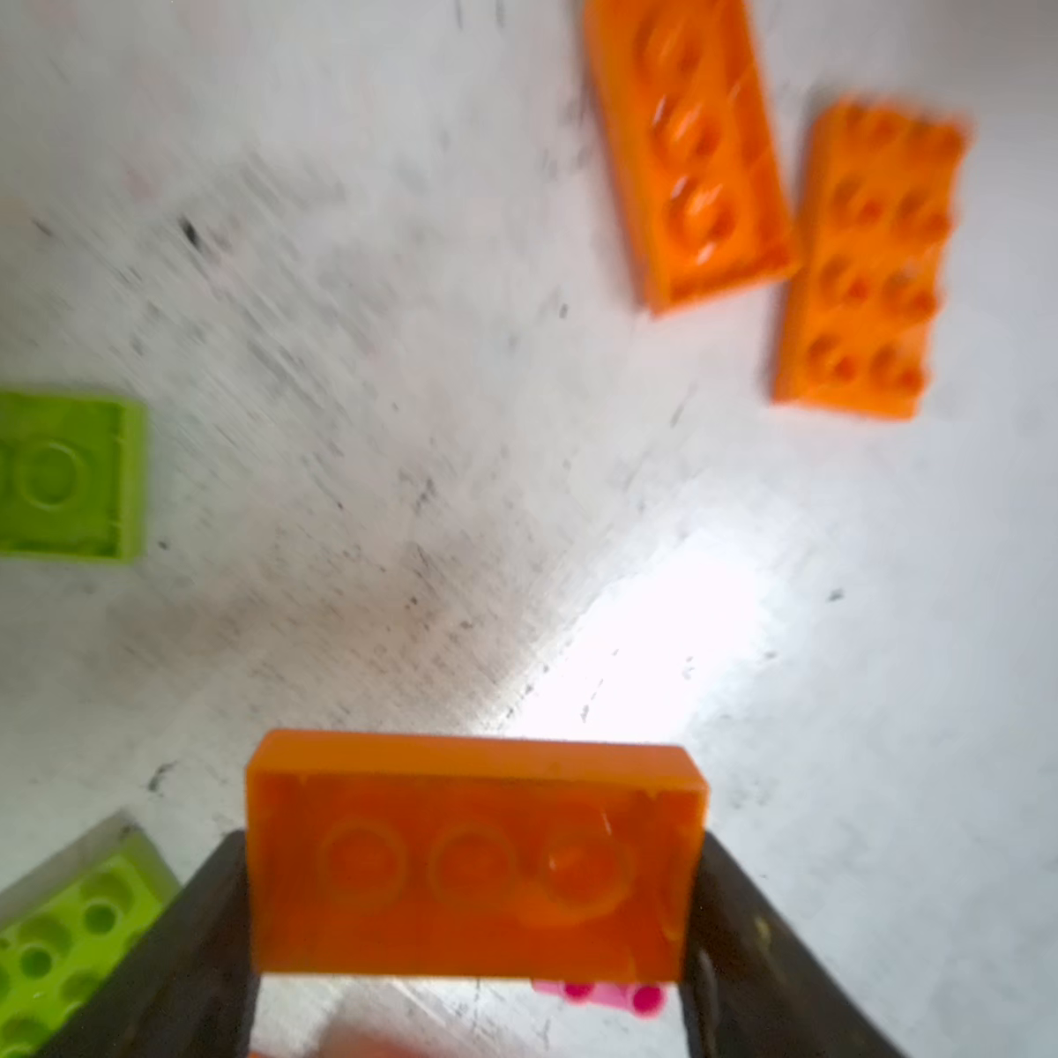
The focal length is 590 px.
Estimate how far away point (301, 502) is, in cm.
13.6
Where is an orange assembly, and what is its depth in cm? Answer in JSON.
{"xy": [887, 156], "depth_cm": 13.4}
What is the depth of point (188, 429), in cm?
13.2
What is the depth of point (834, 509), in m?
0.149
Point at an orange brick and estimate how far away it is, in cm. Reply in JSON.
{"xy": [587, 835], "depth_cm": 7.4}
